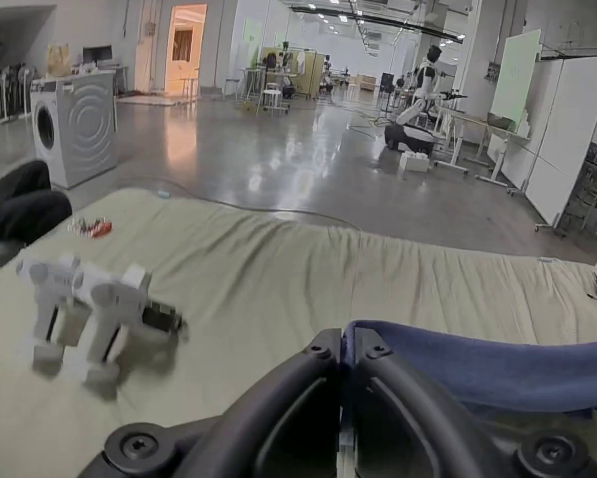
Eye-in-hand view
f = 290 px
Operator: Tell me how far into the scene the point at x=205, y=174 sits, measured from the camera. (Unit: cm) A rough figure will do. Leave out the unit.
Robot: 239
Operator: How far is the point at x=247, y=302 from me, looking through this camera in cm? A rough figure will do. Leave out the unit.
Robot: 60
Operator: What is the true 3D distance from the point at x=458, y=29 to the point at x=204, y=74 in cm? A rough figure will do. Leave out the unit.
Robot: 594
